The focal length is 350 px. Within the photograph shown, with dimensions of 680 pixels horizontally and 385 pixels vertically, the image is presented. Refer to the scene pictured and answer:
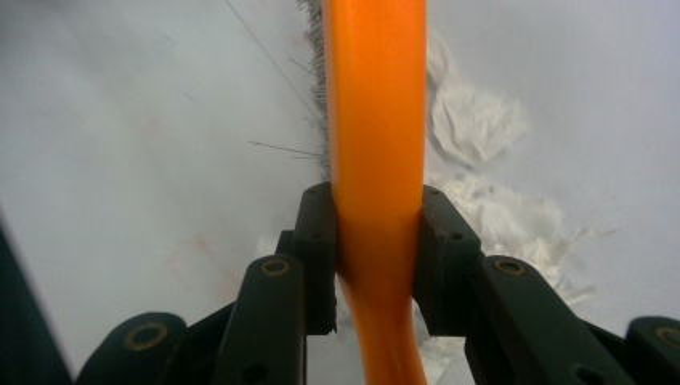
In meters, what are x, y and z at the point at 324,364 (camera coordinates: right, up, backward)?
(-0.007, -0.086, -0.173)

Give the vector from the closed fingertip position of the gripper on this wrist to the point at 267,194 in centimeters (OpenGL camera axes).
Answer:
(-4.8, 0.7, -7.8)

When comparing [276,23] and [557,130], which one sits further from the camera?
[276,23]

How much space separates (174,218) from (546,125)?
20.3 cm

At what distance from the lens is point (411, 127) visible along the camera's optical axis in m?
0.082

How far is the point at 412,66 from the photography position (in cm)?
7.9

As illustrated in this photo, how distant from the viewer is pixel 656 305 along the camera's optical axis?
151mm

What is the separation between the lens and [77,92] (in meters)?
0.223

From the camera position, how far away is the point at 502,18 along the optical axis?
179 millimetres

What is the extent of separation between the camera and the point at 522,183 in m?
0.167

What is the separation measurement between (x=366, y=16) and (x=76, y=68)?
23.6cm

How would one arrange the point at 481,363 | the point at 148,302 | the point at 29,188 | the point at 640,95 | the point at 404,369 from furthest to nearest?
the point at 29,188
the point at 148,302
the point at 640,95
the point at 404,369
the point at 481,363

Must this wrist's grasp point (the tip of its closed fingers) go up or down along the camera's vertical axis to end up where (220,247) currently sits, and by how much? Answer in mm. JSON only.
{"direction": "down", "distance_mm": 22}

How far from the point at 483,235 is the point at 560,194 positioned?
0.132 ft

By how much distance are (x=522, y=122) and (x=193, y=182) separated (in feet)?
0.587

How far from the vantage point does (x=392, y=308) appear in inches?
3.63

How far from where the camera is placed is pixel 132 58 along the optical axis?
219 mm

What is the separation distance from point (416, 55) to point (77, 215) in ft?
0.742

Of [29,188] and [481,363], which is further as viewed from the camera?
[29,188]

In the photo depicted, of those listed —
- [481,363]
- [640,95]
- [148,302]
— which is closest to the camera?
[481,363]

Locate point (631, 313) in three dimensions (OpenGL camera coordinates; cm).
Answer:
(12.8, -5.3, -15.2)

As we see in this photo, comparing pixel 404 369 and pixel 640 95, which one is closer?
pixel 404 369

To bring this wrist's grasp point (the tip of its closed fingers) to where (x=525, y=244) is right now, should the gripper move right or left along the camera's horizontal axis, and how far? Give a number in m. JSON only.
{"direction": "right", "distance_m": 0.079}

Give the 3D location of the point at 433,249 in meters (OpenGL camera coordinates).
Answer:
(0.022, -0.013, -0.079)

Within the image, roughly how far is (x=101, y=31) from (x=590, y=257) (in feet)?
1.012

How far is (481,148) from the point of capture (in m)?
0.173

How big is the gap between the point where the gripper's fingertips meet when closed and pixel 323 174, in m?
0.078
